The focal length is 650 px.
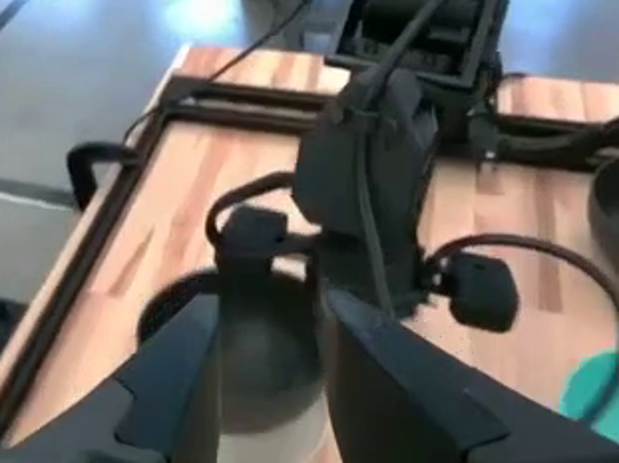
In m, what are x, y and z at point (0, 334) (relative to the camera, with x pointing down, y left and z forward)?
(0.159, 0.469, 0.926)

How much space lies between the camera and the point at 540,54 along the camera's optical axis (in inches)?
98.59

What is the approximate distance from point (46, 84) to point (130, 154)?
1866 millimetres

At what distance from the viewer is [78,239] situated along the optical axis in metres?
0.712

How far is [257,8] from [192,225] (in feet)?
7.377

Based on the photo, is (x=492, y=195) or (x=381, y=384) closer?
(x=381, y=384)

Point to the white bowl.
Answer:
[261,440]

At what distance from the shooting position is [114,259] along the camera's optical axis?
711 mm

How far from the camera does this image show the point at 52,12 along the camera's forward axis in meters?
2.769

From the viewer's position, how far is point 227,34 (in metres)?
2.641

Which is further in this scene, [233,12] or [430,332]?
[233,12]

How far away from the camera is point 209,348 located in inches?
3.30

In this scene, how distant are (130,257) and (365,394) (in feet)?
2.175

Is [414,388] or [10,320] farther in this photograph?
[10,320]

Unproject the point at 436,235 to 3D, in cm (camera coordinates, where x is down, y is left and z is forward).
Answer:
(0.4, -13.8, 75.4)

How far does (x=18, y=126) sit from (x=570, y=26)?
83.95 inches

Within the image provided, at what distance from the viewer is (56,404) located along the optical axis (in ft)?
1.936

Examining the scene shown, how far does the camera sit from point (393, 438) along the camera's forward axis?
0.256ft
